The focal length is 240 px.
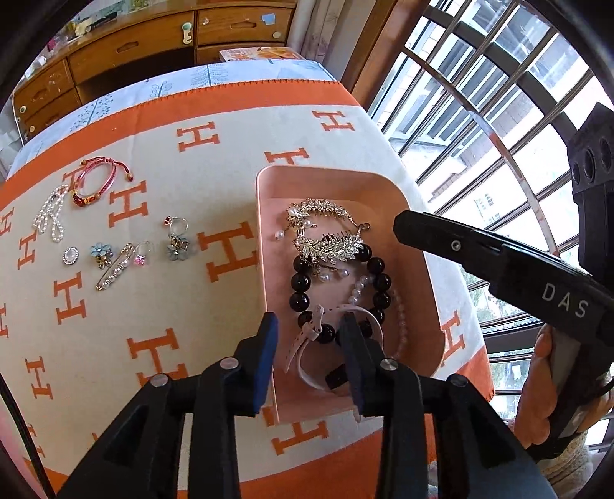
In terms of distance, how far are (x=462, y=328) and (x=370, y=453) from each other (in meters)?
0.164

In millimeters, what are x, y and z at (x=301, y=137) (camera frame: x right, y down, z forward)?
(-5, -144, 250)

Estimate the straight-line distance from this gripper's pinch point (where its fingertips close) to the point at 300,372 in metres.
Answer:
0.047

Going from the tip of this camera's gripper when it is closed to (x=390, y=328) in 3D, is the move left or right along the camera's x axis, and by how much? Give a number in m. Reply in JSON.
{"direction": "right", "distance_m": 0.074}

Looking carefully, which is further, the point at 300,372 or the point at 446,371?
the point at 446,371

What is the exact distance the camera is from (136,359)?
13.9 centimetres

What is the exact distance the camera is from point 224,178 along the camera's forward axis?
0.684 ft

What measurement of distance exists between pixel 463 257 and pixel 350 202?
0.150m

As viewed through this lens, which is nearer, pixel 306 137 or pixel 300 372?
pixel 300 372

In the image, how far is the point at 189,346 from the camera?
155mm

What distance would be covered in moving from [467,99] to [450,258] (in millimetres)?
583

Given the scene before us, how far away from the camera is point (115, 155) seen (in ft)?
0.618

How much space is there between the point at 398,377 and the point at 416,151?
1630mm

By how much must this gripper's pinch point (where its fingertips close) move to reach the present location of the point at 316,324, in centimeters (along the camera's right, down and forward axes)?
(0.7, 0.5, 1.2)

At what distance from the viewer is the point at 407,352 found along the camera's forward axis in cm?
18.0

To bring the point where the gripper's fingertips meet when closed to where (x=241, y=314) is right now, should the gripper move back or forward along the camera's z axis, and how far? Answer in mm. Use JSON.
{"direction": "forward", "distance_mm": 42}

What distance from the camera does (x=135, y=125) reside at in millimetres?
207

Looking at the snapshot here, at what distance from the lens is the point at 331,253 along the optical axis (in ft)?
0.593

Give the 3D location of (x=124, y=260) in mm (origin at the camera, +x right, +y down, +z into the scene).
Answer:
(-155, 0, 159)

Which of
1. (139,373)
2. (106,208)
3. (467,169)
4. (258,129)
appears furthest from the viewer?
(467,169)

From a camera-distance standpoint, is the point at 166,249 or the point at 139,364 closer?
the point at 139,364

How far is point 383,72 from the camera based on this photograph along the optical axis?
0.576 metres

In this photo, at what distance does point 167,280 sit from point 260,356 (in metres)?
0.130

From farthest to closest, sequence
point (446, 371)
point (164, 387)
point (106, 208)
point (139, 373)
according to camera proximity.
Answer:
point (446, 371), point (106, 208), point (139, 373), point (164, 387)

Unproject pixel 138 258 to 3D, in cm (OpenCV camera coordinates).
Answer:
(-14.0, -0.2, 16.3)

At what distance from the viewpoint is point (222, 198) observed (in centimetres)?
20.1
